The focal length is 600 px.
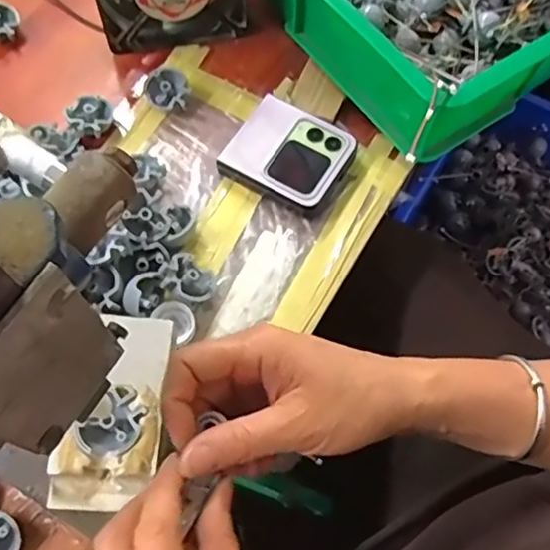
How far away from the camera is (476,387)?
0.304 meters

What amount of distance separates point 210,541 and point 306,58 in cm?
40.7

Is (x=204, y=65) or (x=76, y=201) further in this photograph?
(x=204, y=65)

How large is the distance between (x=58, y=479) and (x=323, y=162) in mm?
285

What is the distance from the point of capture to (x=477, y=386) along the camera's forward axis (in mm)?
304

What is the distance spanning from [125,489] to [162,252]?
6.34 inches

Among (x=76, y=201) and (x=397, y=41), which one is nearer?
(x=76, y=201)

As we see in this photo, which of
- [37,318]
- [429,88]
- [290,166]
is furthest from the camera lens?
[290,166]

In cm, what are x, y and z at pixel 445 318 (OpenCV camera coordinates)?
(14.4, 3.7, 49.9)

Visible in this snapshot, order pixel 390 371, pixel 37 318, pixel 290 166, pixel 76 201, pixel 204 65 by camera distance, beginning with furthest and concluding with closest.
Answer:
pixel 204 65 > pixel 290 166 > pixel 390 371 > pixel 76 201 > pixel 37 318

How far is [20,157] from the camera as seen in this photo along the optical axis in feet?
0.801

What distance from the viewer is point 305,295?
427 millimetres

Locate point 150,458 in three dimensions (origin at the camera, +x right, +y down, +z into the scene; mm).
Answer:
(-69, 101, 332)

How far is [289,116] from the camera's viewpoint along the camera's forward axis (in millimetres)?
477

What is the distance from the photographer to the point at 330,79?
1.670 feet

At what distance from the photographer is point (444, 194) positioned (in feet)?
3.289

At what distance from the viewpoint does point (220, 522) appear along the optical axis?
267mm

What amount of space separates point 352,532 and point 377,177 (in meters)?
0.286

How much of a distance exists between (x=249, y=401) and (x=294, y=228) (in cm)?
18.3

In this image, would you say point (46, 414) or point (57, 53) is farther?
point (57, 53)

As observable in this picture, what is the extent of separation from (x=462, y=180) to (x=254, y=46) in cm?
54.1

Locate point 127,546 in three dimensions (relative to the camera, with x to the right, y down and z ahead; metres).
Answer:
(-0.060, 0.111, 0.247)

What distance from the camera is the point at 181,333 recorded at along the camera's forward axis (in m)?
0.417
